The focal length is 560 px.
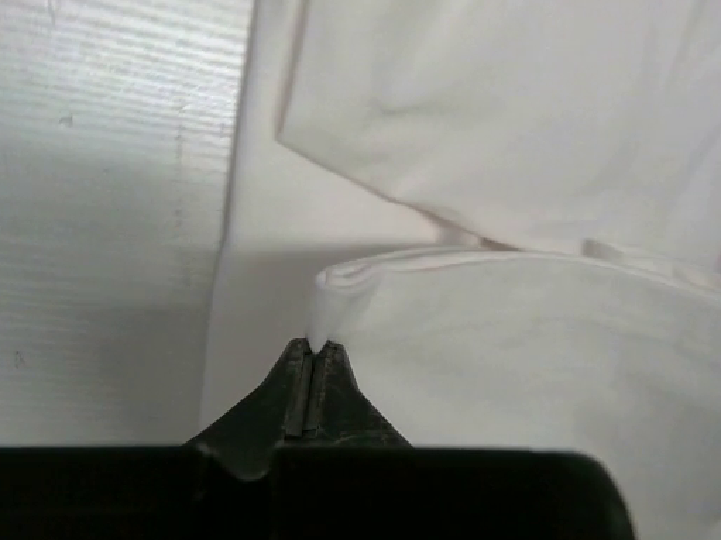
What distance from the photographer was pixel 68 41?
0.569 ft

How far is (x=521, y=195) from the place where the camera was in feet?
0.815

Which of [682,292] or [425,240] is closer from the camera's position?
[425,240]

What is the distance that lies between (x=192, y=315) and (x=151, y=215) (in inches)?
1.57

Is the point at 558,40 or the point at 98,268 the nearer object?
the point at 98,268

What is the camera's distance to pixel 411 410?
0.242m

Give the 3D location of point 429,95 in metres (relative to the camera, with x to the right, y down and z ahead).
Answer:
(0.027, -0.068, 0.219)

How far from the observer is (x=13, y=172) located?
0.175 m

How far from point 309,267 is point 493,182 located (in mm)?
88

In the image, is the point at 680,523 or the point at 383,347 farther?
the point at 680,523

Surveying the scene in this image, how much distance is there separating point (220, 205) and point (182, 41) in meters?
0.056

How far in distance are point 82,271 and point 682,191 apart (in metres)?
0.280

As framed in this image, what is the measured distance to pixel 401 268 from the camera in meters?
0.212

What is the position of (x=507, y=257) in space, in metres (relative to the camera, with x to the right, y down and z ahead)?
(0.063, -0.005, 0.240)

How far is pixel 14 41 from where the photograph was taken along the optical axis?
16.8cm

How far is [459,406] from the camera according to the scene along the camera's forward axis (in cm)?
25.4

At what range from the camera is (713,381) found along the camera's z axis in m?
0.306

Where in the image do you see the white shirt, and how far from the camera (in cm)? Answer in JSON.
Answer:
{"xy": [560, 358], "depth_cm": 26.8}
